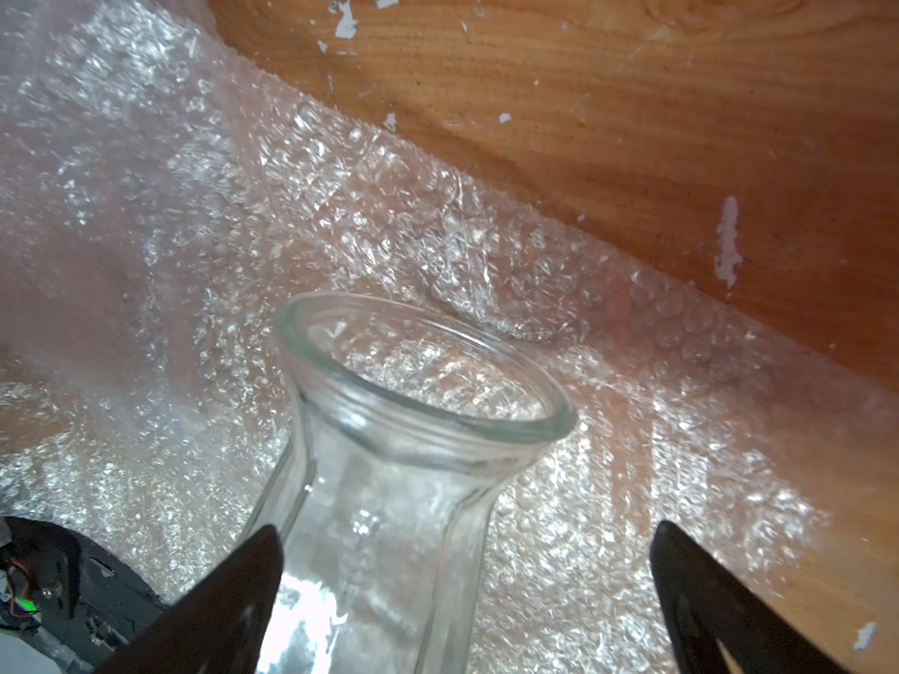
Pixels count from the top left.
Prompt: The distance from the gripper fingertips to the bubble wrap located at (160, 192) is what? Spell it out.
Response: Nine inches.

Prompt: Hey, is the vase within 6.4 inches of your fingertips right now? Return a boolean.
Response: True

